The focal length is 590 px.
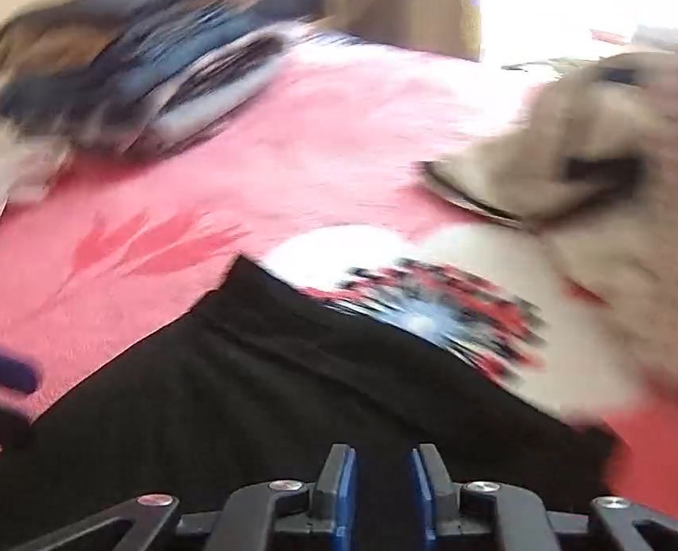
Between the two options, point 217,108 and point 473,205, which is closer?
point 473,205

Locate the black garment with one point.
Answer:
[290, 402]

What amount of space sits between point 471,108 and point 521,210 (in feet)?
0.709

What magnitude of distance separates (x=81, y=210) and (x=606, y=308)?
15.46 inches

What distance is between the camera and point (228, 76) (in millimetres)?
580

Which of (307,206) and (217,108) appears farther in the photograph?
(217,108)

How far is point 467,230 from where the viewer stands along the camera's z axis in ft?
1.293

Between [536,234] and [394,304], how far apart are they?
123 mm

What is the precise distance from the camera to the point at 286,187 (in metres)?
0.459

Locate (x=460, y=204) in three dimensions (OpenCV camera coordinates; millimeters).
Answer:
(87, -52, 418)

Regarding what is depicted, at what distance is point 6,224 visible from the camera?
1.441ft

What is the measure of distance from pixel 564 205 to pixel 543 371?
144 mm

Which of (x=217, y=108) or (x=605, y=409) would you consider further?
(x=217, y=108)

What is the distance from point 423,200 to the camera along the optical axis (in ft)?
1.413

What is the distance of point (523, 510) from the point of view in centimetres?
8.2

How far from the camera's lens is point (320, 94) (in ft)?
2.051

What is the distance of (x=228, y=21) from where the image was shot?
0.564m

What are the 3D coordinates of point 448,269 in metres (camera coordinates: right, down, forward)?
(0.066, -0.004, 0.358)
